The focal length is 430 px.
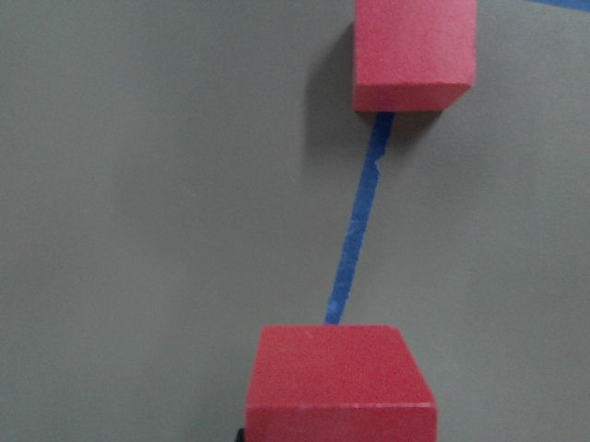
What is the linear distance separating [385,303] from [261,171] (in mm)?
94

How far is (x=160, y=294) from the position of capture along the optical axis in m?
0.228

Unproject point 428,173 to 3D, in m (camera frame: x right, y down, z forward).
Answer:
(0.067, -0.023, 0.214)

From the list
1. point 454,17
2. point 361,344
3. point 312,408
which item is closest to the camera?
point 312,408

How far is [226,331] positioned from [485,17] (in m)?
0.207

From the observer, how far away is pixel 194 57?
222mm

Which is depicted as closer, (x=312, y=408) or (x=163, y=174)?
(x=312, y=408)

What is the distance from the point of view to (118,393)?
0.761 feet

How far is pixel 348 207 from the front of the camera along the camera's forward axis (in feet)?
0.715

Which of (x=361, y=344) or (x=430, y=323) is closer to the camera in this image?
(x=361, y=344)

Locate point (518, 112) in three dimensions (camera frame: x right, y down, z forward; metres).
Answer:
(0.111, -0.053, 0.210)

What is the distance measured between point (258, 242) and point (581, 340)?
17.0 centimetres

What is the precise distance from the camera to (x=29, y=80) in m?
0.229

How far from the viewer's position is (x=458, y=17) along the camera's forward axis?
16.4 centimetres

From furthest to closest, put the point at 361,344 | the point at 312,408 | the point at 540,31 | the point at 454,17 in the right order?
the point at 540,31 > the point at 454,17 > the point at 361,344 > the point at 312,408

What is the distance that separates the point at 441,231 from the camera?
215 millimetres

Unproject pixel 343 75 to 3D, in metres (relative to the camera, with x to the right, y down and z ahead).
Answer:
(0.024, -0.073, 0.216)

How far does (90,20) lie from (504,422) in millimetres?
301

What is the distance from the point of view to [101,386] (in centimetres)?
23.3

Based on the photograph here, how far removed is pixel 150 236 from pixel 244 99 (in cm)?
8.8

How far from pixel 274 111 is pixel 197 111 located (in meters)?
0.040

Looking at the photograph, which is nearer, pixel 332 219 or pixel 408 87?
pixel 408 87

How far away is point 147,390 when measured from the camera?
231 mm
